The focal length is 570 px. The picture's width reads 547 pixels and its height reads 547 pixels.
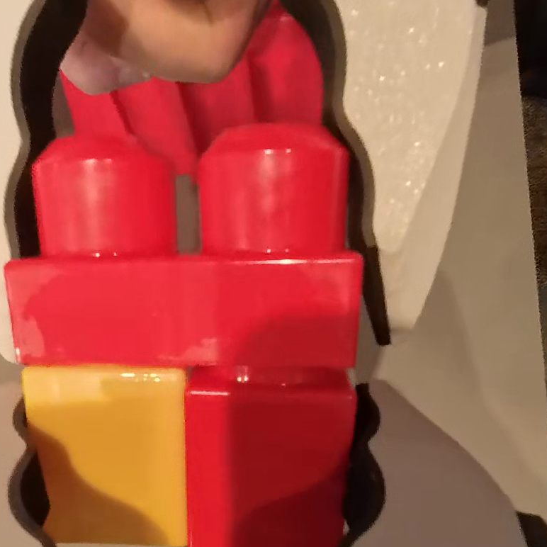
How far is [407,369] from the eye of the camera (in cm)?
27.9

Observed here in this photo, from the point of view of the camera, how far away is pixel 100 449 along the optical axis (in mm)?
103

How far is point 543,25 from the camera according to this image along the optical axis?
124.0cm

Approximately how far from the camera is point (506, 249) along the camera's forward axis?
0.306m

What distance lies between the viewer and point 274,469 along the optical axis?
4.10 inches

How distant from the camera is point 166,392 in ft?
0.338

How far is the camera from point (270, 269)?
3.92 inches

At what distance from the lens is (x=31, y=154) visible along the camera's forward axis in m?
0.111
